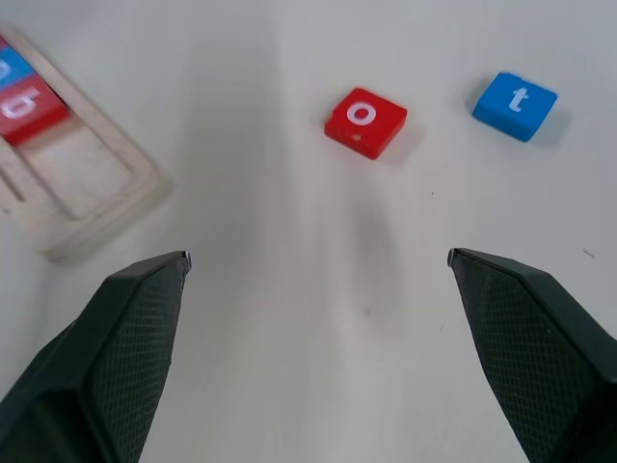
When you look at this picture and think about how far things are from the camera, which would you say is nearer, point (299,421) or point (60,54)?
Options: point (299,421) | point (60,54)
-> point (299,421)
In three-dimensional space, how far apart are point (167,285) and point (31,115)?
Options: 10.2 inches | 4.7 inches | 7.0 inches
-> 7.0 inches
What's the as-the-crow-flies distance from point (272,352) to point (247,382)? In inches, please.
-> 0.6 inches
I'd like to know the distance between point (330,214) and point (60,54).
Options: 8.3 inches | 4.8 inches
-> 8.3 inches
